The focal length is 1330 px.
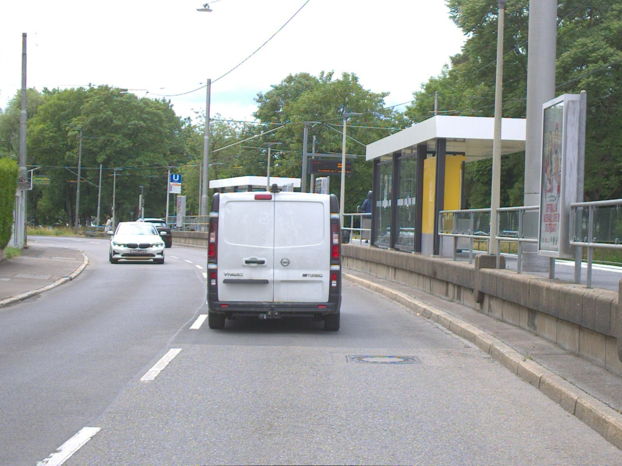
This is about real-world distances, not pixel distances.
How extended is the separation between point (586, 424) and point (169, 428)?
10.5ft

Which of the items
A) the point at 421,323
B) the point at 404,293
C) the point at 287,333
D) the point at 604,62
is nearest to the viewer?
the point at 287,333

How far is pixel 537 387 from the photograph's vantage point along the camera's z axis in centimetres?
1256

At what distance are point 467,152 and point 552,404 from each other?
17.6m

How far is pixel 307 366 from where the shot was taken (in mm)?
14042

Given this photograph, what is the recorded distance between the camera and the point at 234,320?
60.3ft

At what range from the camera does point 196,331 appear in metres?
18.0

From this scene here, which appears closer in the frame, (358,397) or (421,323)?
(358,397)

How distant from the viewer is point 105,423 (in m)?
10.0

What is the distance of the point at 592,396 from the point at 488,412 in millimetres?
857

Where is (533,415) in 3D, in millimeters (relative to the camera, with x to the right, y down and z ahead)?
(1782, 1460, 10716)

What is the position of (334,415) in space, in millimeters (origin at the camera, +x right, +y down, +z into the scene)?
(189, 1437, 10546)

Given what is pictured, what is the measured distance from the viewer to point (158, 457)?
28.1 ft

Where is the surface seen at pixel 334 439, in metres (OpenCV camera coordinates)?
(0.17, 1.44, 9.37)

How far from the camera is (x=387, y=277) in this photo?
110 feet

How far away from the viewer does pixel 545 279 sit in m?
17.2

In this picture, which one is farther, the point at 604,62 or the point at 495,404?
the point at 604,62

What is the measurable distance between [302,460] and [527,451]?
1.59 meters

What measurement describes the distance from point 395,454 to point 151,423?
6.64 feet

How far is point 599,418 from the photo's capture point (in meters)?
9.98

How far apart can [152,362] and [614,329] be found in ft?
16.1

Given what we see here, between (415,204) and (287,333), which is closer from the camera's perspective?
(287,333)

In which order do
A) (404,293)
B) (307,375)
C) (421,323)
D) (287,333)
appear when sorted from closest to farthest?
(307,375) < (287,333) < (421,323) < (404,293)
